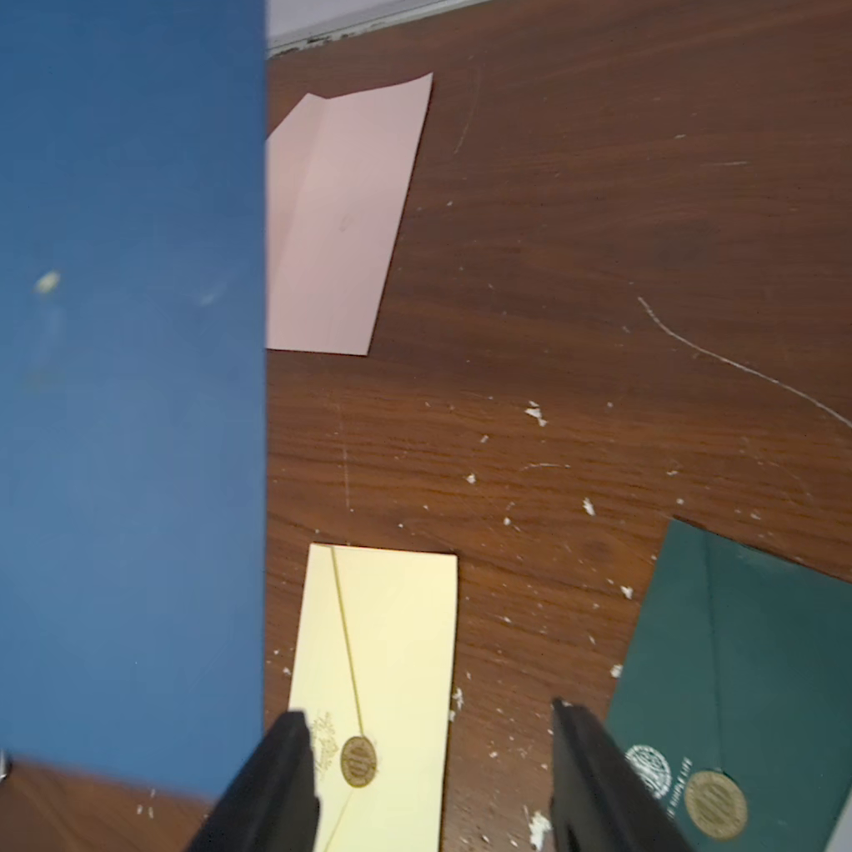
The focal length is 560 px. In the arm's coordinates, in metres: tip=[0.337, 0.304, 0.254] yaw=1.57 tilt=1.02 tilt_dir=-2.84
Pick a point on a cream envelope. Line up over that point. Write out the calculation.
Cream envelope: at (388, 701)
Where the gripper would land: (610, 738)
Error right in the picture ≈ -0.125 m
Error up in the picture ≈ 0.017 m
Picture right, in the arm's axes = (cos(yaw), sin(yaw)) = (cos(1.57), sin(1.57)) = (0.001, 1.000)
Picture up, in the arm's axes = (-sin(yaw), cos(yaw)) = (-1.000, 0.001)
Move = error right · picture right + error up · picture up = -0.125 · (0.001, 1.000) + 0.017 · (-1.000, 0.001) = (-0.017, -0.125) m
New position = tip + move = (0.337, 0.304) + (-0.017, -0.125) = (0.320, 0.179) m
Length of the move = √((-0.017)² + (-0.125)²) = 0.126 m
Lined up before the move (within 0.02 m)? 0.126 ≥ 0.02, so no
